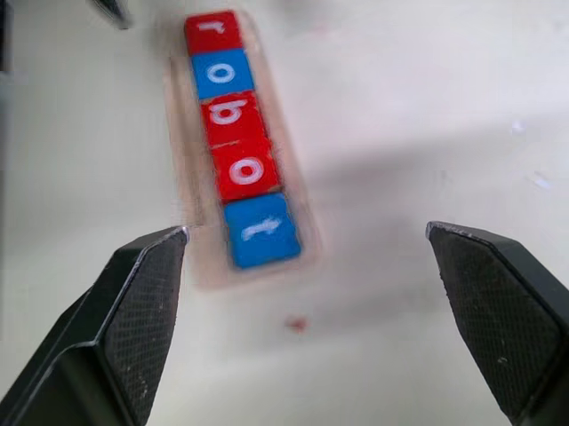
* **the point at (199, 42) depth estimate:** 8.0 in
* **spatial distance the point at (249, 340) to the point at (159, 257):** 3.3 in
* **the point at (137, 321) depth estimate:** 2.7 in
* **the point at (159, 257) camera depth:** 3.1 in
* **the point at (493, 376) to the point at (220, 78) straight line:** 7.1 in
